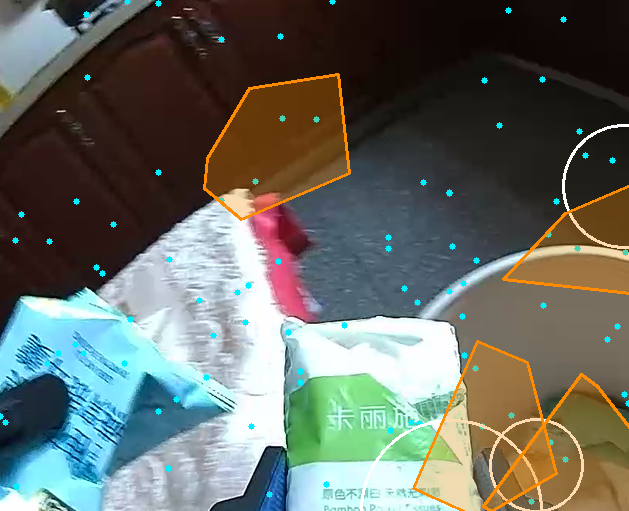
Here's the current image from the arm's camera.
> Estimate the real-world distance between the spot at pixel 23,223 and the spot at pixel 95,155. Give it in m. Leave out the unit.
0.301
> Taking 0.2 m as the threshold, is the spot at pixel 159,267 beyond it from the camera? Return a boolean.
True
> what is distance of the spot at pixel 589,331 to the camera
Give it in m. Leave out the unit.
0.358
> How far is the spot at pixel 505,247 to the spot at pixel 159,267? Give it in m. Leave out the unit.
0.742
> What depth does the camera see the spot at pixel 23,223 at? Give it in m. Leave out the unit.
1.238
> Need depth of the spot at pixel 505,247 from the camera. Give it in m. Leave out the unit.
0.950
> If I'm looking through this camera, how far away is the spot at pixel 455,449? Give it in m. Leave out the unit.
0.103
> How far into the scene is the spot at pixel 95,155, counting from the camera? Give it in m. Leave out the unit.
1.244
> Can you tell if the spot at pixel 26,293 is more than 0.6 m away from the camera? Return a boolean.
True
